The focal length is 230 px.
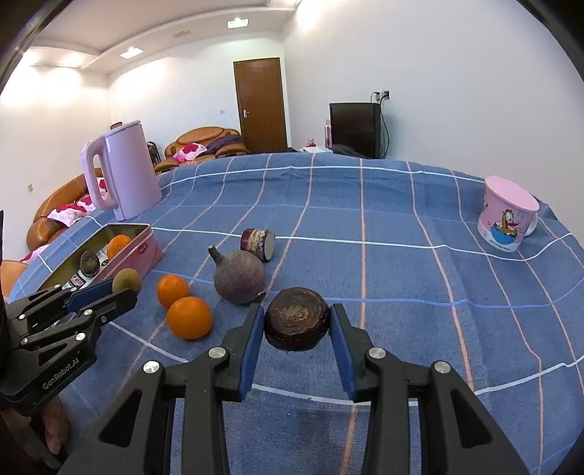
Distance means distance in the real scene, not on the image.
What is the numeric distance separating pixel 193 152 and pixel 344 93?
232.0 cm

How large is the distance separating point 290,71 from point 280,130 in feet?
4.09

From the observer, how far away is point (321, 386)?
130mm

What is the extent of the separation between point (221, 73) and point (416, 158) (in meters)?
3.82

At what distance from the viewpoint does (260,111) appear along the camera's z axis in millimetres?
3598

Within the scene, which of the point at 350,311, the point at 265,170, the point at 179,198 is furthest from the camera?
the point at 179,198

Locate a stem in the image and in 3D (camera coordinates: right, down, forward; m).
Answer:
[215,253], at (-0.066, 0.002, 0.180)

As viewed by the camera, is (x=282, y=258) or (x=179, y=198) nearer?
(x=282, y=258)

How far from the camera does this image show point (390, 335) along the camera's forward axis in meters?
0.15

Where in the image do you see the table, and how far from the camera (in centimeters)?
[401,278], 20.3 centimeters

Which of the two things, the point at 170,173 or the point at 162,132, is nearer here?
the point at 170,173

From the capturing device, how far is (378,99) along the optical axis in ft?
4.29

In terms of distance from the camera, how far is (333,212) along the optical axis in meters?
0.33

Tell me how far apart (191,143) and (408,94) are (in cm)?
314.7

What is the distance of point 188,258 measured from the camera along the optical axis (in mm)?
259

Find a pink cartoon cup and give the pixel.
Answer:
[506,213]

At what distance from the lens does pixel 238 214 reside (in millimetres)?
348

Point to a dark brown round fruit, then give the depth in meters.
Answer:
[296, 319], 0.111 meters

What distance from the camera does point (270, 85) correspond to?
335.6 centimetres

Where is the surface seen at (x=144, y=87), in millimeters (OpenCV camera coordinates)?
(-2769, -3031, 2589)

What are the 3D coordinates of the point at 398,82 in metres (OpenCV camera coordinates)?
(0.696, -1.129, 1.054)
